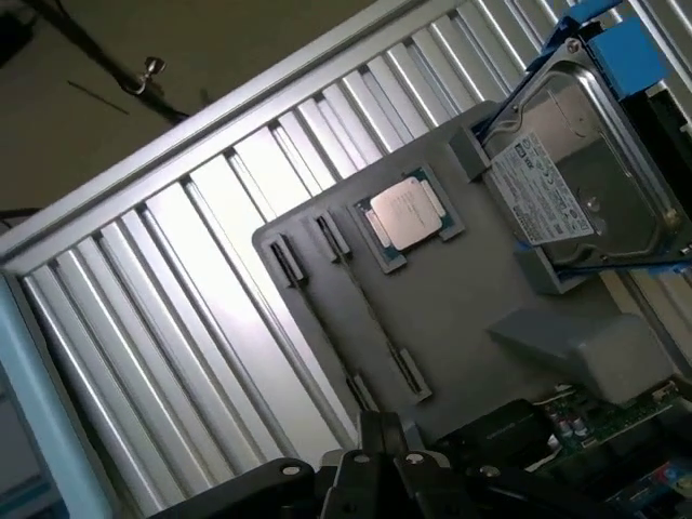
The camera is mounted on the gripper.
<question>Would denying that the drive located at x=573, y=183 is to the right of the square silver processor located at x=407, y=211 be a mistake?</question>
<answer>yes</answer>
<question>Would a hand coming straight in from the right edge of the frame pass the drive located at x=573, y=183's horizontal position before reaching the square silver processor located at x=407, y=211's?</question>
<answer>yes</answer>
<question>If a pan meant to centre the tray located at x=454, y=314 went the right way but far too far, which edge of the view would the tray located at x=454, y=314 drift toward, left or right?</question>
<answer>left</answer>
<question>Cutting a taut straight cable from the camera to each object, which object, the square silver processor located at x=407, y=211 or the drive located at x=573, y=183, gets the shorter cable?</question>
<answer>the drive</answer>
